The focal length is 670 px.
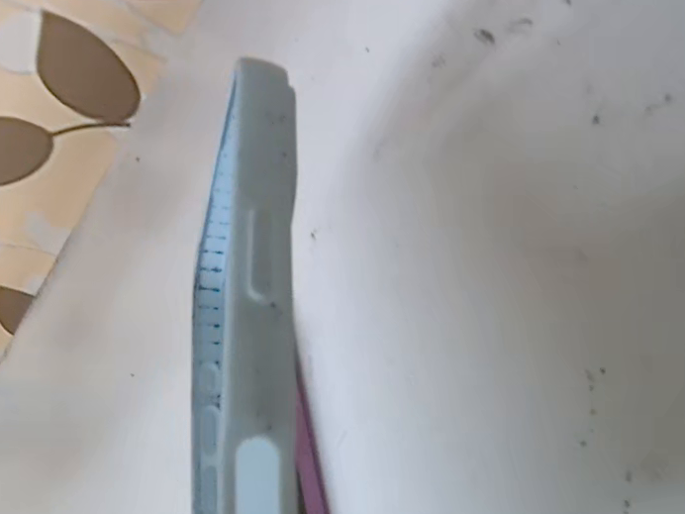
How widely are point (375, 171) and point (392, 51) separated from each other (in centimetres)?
4.5

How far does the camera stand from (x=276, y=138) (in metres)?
0.119

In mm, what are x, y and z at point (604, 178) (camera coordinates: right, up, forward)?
(66, 18, 183)

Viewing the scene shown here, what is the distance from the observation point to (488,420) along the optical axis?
0.191 m

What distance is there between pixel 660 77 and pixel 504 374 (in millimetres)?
79

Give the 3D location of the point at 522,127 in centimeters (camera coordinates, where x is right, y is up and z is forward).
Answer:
(5.1, 3.4, 20.9)

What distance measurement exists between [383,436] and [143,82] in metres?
0.400

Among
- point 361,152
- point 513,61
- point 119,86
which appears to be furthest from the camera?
point 119,86

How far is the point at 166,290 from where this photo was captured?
391 millimetres

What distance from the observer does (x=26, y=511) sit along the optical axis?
538mm

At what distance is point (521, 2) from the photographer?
0.221 metres

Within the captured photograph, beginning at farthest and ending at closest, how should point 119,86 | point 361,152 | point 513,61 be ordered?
point 119,86 → point 361,152 → point 513,61

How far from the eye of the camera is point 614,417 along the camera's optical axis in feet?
0.539

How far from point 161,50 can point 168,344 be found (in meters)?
0.241

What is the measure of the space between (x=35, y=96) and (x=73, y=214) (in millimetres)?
139

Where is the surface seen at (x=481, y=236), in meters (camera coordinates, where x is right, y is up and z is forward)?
(0.041, 0.005, 0.210)

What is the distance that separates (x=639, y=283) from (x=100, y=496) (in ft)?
1.172

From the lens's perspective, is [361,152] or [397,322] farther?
[361,152]

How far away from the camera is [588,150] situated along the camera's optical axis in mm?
190

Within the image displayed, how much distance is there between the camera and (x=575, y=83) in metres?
0.198

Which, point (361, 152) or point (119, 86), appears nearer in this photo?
point (361, 152)

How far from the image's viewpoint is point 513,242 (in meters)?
0.200
